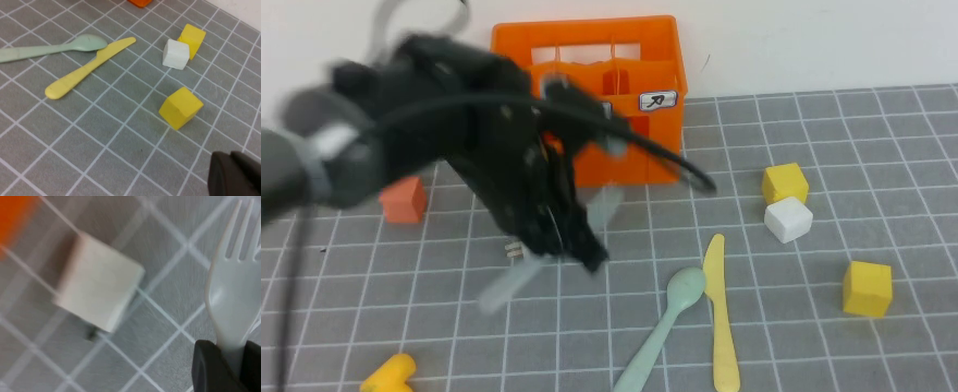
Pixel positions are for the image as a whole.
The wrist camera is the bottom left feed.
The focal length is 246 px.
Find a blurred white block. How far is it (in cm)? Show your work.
Position in the image: (99, 288)
Endpoints: (79, 316), (114, 249)
Size in pixels = √((114 − 79)² + (316 − 249)²) = 76 px
Real size ≈ 6.1 cm
Distance = focal length × real size / size in pixels = 246 × 6.1 / 76 = 19.7 cm
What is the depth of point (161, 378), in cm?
23.2
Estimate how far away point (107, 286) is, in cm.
19.8
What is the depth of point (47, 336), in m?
0.241
